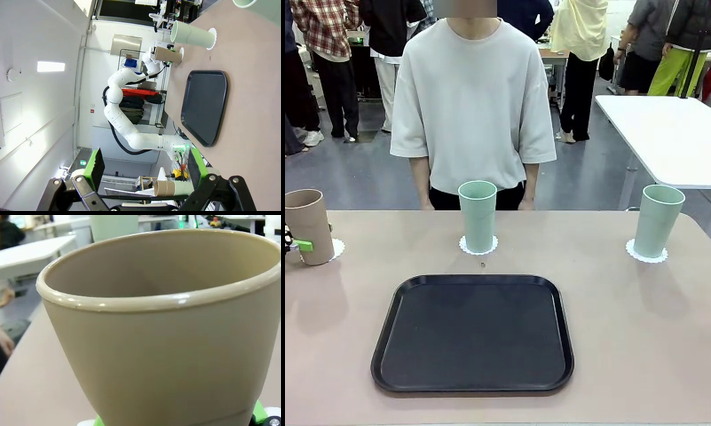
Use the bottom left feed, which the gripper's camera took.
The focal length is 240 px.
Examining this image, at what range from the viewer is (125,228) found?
395mm

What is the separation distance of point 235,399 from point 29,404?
0.231m

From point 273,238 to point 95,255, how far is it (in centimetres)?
93.4

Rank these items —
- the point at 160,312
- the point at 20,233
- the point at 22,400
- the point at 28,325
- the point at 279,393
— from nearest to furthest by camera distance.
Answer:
1. the point at 160,312
2. the point at 279,393
3. the point at 22,400
4. the point at 28,325
5. the point at 20,233

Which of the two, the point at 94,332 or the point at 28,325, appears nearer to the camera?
the point at 94,332

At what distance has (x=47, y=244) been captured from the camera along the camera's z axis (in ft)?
4.332

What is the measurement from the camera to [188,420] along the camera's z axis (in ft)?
0.243

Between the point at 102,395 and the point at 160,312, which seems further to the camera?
the point at 102,395

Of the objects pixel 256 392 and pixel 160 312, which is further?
pixel 256 392

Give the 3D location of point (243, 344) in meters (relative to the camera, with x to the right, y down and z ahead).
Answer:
(0.027, 0.007, 0.060)

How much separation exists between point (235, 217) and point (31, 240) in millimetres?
3189

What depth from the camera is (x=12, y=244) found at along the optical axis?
327.6cm

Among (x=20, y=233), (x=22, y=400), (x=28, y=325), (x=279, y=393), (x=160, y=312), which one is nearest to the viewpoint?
(x=160, y=312)

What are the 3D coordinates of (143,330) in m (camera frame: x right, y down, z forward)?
(0.001, 0.002, 0.055)

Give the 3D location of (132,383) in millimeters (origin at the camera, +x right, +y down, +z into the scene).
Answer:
(-2, 17, 65)

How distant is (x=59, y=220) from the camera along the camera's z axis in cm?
350.0

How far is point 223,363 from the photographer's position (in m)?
0.062

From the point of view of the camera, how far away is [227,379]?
0.216 ft

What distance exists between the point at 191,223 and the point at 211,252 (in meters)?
2.449

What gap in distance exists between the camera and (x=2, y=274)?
3.463 ft

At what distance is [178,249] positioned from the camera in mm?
115

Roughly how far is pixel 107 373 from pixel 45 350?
29.0 centimetres

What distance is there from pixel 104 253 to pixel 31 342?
28.7 centimetres
